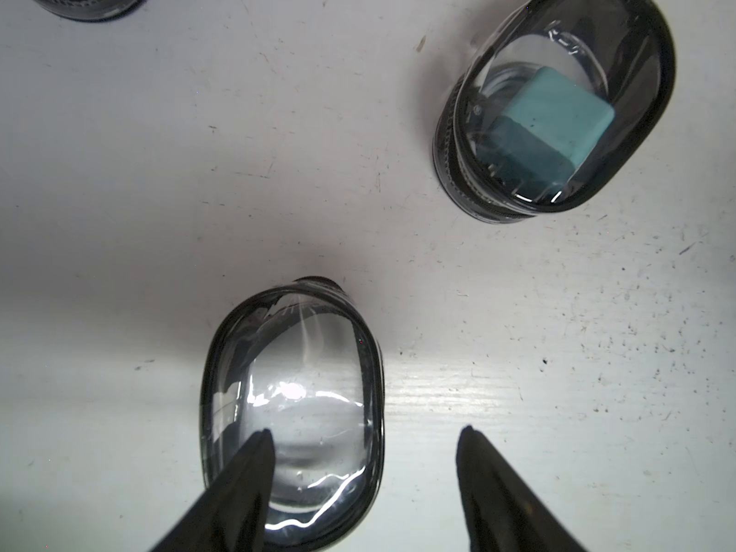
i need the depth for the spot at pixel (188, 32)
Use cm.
14.3 cm
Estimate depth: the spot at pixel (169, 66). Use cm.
14.4 cm
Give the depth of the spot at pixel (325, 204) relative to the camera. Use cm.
15.7 cm
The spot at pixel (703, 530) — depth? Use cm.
19.9 cm
